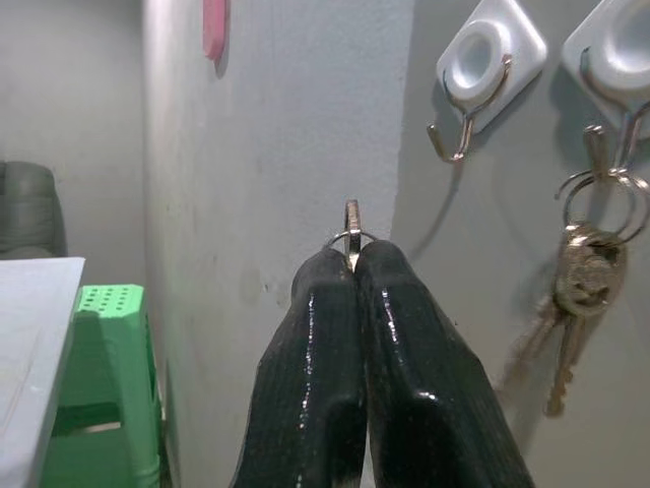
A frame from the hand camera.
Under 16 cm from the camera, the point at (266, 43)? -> No
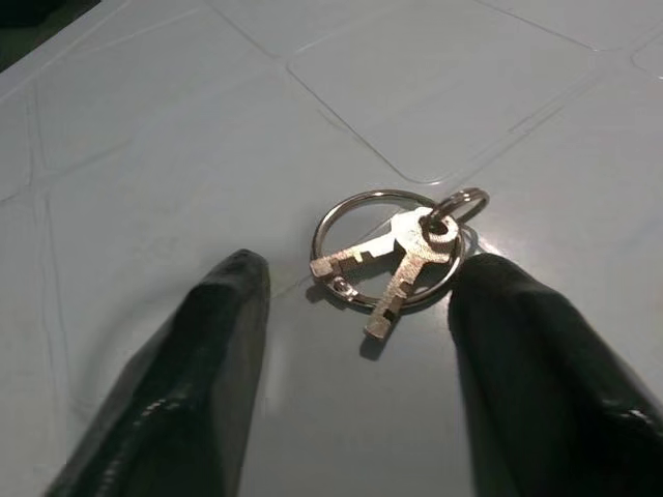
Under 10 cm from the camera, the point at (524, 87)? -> No
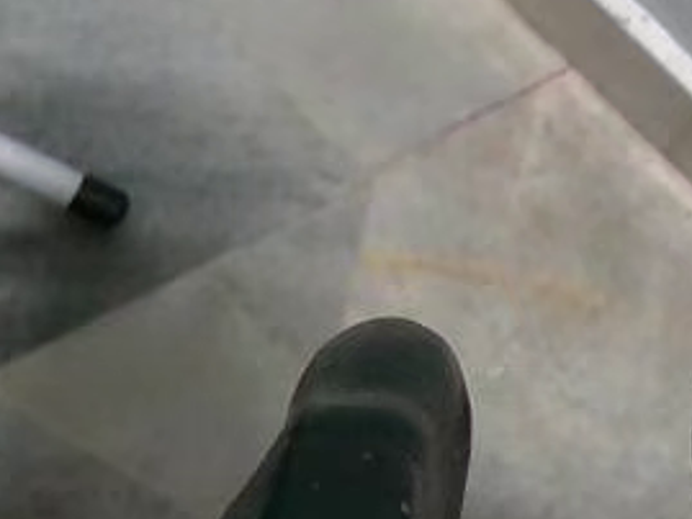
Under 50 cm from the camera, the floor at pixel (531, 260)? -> No
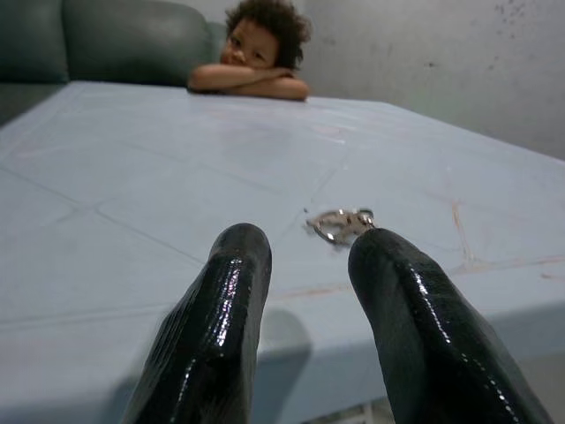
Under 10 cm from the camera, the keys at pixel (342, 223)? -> No
